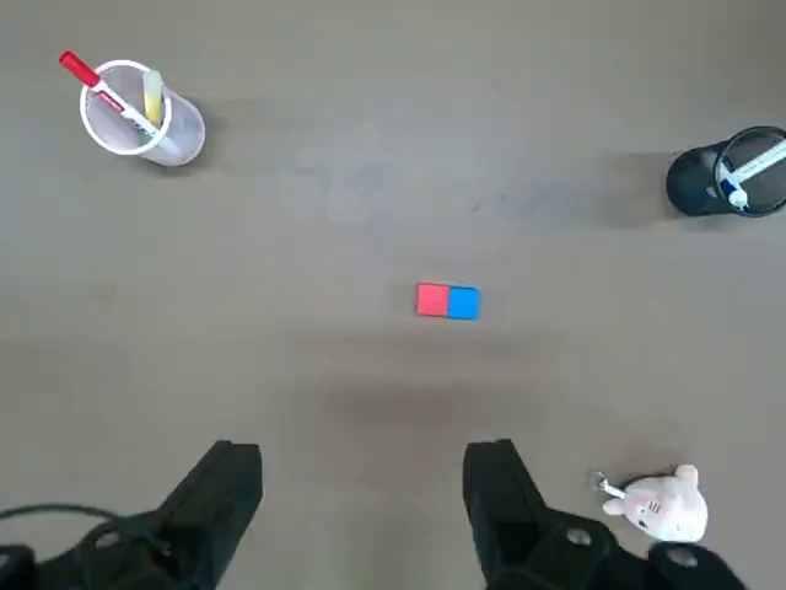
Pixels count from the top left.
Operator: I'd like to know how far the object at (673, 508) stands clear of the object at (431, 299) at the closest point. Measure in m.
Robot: 0.295 meters
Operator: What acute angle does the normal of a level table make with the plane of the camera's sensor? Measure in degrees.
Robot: 84 degrees
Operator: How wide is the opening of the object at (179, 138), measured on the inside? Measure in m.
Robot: 0.079 meters
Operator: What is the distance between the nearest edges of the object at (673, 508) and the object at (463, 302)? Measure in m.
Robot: 0.270 meters
